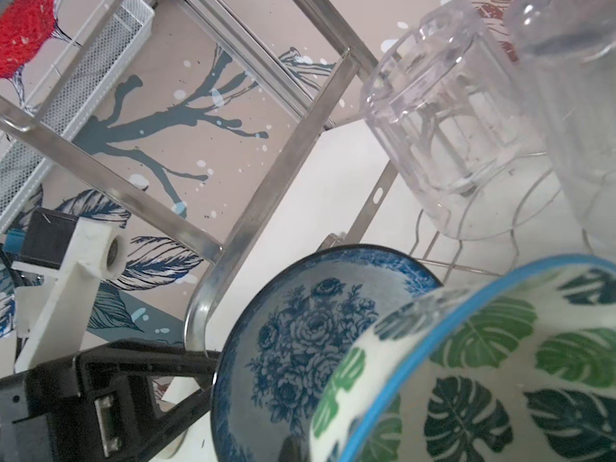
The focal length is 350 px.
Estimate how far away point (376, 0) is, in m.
0.422
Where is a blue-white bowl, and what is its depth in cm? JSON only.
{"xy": [299, 325], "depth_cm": 17.0}
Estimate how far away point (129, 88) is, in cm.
57.5
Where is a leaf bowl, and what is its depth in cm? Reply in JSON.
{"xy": [487, 417], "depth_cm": 12.4}
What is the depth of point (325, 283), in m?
0.166
